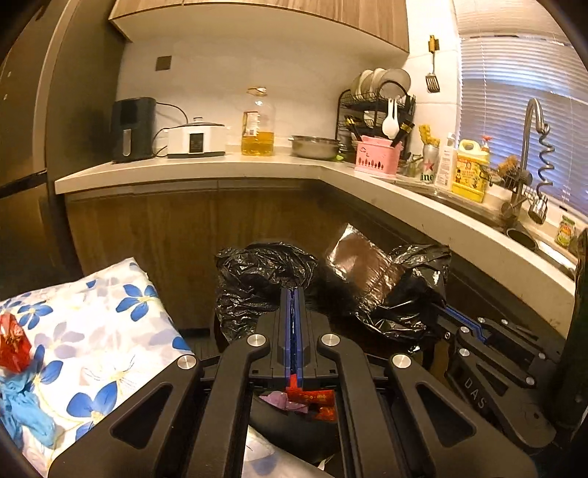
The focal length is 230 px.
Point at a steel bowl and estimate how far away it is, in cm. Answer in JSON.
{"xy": [316, 146], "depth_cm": 103.6}
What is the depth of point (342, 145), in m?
1.090
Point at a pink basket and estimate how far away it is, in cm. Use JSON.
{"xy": [377, 156], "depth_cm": 70.5}
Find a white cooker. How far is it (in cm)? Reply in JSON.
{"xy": [197, 140], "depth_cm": 78.7}
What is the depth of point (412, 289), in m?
0.152
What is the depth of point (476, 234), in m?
0.242
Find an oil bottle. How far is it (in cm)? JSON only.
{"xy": [258, 123], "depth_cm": 92.7}
